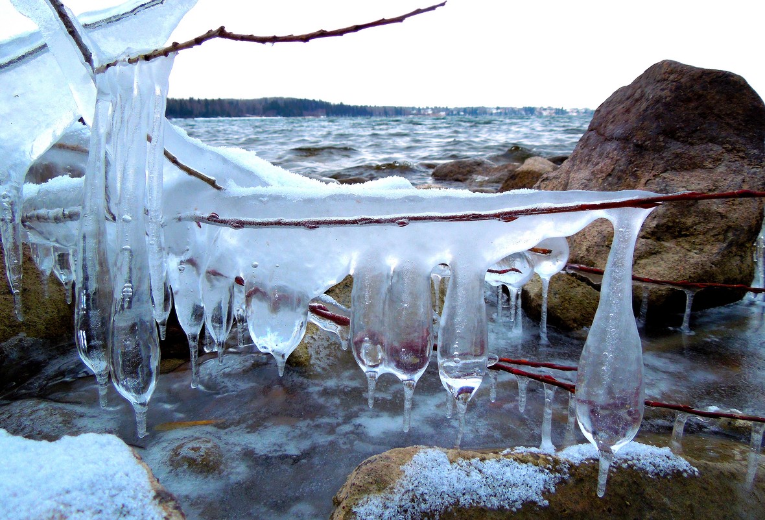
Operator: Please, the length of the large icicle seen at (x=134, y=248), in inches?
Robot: Approx. 12.5 inches.
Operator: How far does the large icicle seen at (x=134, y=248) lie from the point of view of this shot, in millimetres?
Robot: Approx. 466 millimetres.
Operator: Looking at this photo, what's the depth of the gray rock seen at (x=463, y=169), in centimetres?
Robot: Approx. 253.7 centimetres.
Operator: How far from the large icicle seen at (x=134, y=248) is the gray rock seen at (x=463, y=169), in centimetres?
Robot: Approx. 219.4 centimetres.
